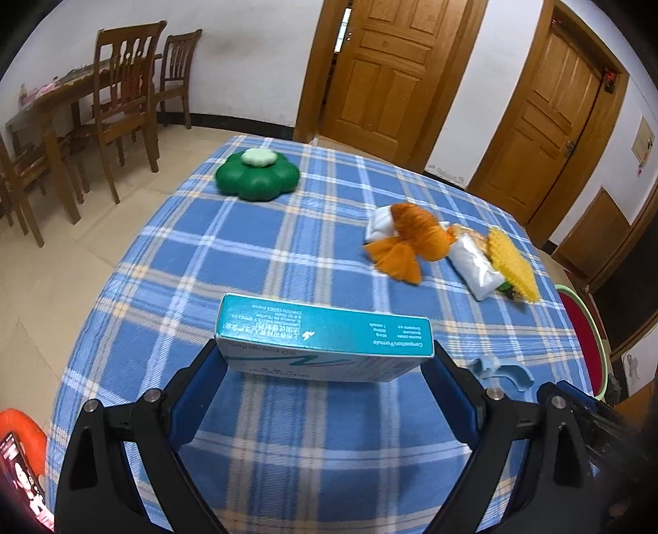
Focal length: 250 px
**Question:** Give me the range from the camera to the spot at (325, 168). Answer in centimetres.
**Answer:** Its depth is about 33.7 centimetres.

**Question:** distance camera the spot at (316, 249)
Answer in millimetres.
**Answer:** 224 millimetres or so.

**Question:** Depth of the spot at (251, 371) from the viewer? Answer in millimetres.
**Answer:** It's 117 millimetres away.

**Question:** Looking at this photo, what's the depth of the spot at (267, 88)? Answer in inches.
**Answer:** Looks like 57.4 inches.

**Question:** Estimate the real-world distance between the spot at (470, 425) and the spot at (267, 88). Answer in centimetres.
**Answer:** Just about 202.7 centimetres.

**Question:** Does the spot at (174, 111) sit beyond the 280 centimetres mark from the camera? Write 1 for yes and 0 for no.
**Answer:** 0

